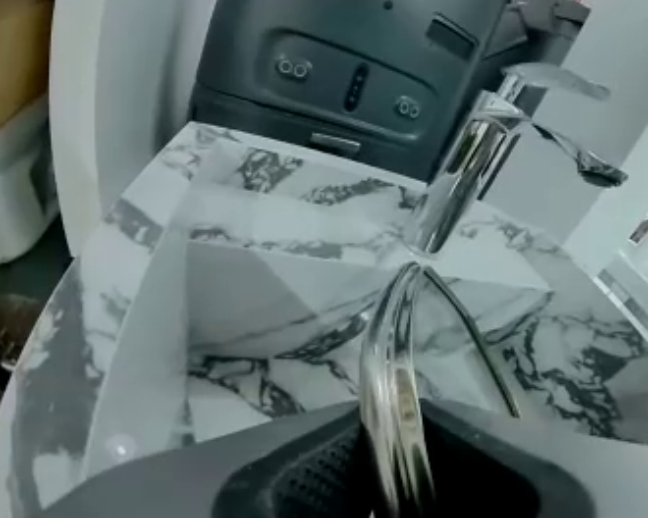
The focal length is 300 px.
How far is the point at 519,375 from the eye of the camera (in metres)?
0.332

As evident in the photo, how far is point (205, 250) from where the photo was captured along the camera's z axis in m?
0.199

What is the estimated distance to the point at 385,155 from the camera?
608 millimetres

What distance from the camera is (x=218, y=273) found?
8.38 inches

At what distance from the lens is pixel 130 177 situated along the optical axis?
0.665m

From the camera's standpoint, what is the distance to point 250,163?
0.806 ft

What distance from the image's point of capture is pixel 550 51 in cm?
56.8

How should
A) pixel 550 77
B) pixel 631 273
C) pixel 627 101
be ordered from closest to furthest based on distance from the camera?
pixel 550 77 → pixel 627 101 → pixel 631 273

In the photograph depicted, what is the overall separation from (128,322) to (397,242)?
0.723 ft

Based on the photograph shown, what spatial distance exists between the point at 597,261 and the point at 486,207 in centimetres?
38.8

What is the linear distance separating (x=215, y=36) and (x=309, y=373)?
58.2 centimetres

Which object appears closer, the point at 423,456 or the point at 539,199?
the point at 423,456

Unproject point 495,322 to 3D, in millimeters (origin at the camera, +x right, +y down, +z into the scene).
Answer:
(204, 79, 313)

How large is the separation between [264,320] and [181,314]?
6.9cm

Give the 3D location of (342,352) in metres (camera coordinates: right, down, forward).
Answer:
(0.017, 0.096, 0.299)

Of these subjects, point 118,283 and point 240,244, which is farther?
point 240,244

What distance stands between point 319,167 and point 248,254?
0.333ft

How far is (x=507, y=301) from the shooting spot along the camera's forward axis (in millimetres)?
287

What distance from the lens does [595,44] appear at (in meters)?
0.338

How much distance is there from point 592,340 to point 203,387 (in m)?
0.405

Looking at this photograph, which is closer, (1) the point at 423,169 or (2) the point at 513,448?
(2) the point at 513,448

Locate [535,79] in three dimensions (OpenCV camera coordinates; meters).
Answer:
(0.148, -0.135, 0.161)

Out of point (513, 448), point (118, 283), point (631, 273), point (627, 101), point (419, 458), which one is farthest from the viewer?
point (631, 273)
